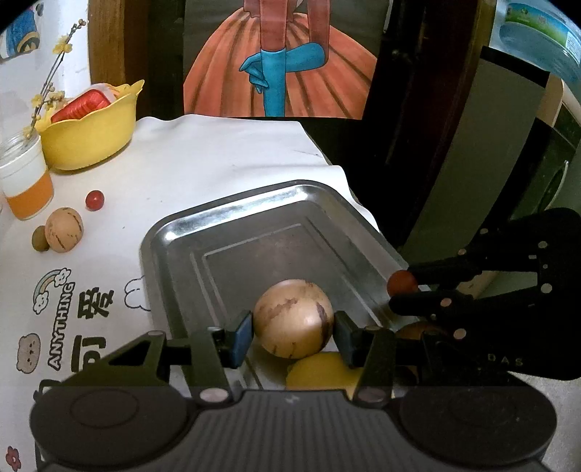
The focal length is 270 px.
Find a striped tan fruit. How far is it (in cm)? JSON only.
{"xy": [293, 318], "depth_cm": 13.5}
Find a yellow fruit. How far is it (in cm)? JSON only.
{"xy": [319, 370], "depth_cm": 11.9}
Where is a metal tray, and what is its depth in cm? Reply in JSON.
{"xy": [232, 222], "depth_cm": 25.8}
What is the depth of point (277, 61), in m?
0.62
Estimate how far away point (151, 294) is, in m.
0.18
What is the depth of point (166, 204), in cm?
27.4
